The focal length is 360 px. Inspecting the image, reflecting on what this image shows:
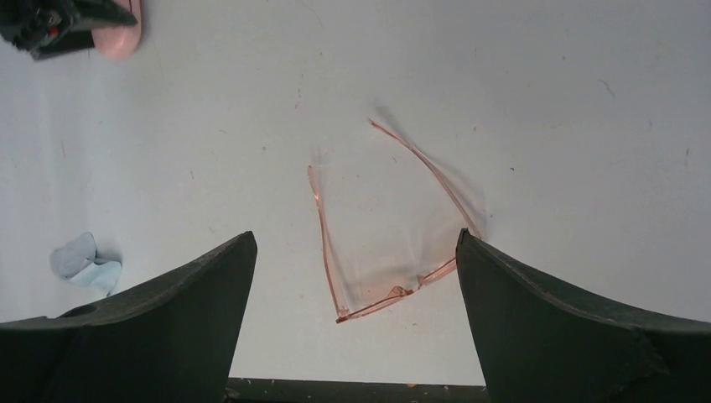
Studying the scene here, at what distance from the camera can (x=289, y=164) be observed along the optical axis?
0.38 m

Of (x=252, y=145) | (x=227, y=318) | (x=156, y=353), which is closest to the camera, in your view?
(x=156, y=353)

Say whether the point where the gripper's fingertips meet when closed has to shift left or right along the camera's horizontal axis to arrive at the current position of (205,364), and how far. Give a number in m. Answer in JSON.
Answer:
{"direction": "left", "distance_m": 0.041}

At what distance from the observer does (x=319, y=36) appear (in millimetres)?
364

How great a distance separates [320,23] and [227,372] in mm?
340

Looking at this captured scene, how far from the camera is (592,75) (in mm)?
282

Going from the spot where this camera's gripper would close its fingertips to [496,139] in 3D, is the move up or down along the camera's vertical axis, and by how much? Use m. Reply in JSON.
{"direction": "up", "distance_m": 0.069}

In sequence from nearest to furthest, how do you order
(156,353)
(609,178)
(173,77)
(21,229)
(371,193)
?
(156,353)
(609,178)
(371,193)
(173,77)
(21,229)

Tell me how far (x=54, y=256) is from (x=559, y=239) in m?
0.64

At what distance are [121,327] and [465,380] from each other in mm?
320

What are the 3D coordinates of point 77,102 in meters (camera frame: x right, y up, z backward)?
(-0.390, 0.138, -0.496)

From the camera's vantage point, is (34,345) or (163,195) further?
(163,195)

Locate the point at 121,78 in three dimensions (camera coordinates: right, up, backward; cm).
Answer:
(-30.8, 16.0, -46.5)

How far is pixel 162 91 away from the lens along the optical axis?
17.33 inches

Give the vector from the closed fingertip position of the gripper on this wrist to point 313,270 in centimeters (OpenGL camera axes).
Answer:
(-4.4, -5.4, -22.1)

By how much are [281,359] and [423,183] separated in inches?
9.48

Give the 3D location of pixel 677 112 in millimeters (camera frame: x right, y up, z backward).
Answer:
(234, 65, -263)

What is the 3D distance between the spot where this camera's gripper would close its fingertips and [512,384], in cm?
7.6

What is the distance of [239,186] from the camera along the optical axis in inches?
15.80

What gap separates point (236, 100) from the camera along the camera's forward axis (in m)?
0.40

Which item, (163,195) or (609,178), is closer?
(609,178)

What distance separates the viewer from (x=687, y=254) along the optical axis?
26.2 cm

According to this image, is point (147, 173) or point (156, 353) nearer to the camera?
point (156, 353)

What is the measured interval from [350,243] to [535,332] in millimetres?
276

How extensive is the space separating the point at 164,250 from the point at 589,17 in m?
0.49

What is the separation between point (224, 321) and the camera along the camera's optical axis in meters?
0.11

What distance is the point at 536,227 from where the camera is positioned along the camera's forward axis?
29.7 centimetres
